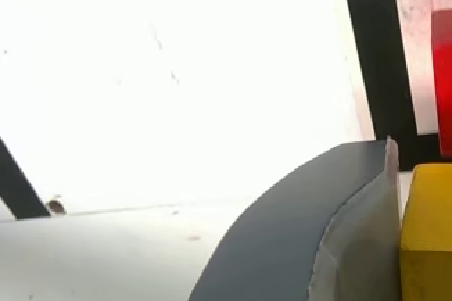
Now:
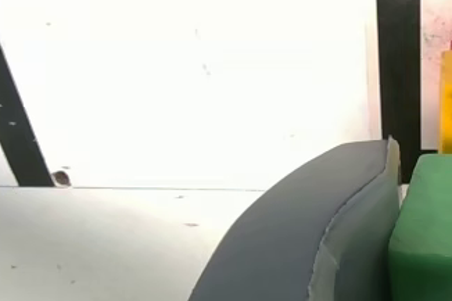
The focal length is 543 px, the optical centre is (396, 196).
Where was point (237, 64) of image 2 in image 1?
[206, 68]
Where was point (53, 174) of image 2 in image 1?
[46, 203]
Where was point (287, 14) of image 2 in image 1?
[248, 6]
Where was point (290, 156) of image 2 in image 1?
[279, 157]
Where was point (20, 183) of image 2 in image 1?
[16, 217]
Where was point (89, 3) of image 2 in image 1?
[41, 24]
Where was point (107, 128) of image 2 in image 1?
[88, 151]
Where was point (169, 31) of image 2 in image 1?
[129, 42]
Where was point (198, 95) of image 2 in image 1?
[173, 105]
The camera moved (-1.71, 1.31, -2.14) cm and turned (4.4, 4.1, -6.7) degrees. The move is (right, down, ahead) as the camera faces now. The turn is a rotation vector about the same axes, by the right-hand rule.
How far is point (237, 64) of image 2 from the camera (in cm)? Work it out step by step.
In image 1: (206, 68)
Lens distortion: small
Without the rotation = (206, 68) rotated by (-4.4, -4.1, 6.7) degrees = (179, 85)
Disparity in x = 179 - 237 = -58 px
Pixels from centre = 179 - 396 = -217 px
Depth = (focal length * move right - pixels from centre * move ahead) / disparity = (543 * (-1.71) - (-217) * (-2.14)) / (-58) = (-928.53 - 464.38) / (-58) = -1392.91 / (-58) = 24.0 cm
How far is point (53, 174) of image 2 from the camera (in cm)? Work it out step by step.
In image 1: (46, 203)
Lens distortion: small
Without the rotation = (46, 203) rotated by (-4.4, -4.1, 6.7) degrees = (-13, 201)
Disparity in x = -13 - 53 = -66 px
Pixels from centre = -13 - 396 = -409 px
Depth = (focal length * move right - pixels from centre * move ahead) / disparity = (543 * (-1.71) - (-409) * (-2.14)) / (-66) = (-928.53 - 875.26) / (-66) = -1803.79 / (-66) = 27.3 cm
